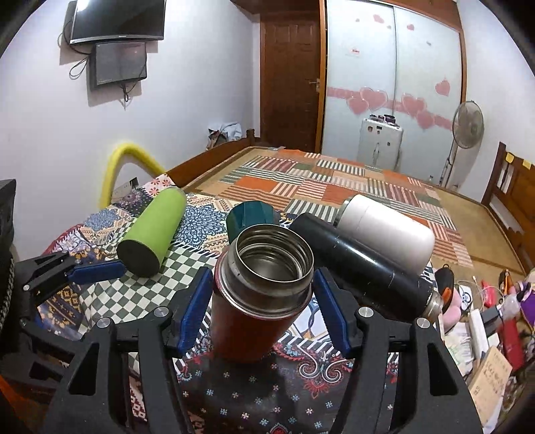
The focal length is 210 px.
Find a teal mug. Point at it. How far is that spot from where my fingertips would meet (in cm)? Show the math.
Where the fingertips would meet: pixel (263, 278), depth ~ 12.9 cm
Teal mug: pixel (251, 214), depth ~ 25.7 cm
Ahead = object depth - fingertip depth = 25.7 - 12.9 = 12.8 cm
Right of the fingertips ~ -1.4 cm
Down from the fingertips ~ -4.6 cm
Straight-line distance = sqrt(ahead**2 + right**2 + down**2) = sqrt(12.8**2 + (-1.4)**2 + (-4.6)**2) = 13.7 cm
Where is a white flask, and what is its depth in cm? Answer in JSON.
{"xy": [385, 230], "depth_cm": 22.2}
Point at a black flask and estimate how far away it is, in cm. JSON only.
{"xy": [364, 270], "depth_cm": 19.2}
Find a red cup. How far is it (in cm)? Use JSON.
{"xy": [257, 287], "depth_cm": 9.4}
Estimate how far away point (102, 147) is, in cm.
91.7
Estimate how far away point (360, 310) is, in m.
0.074
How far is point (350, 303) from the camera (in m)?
0.082
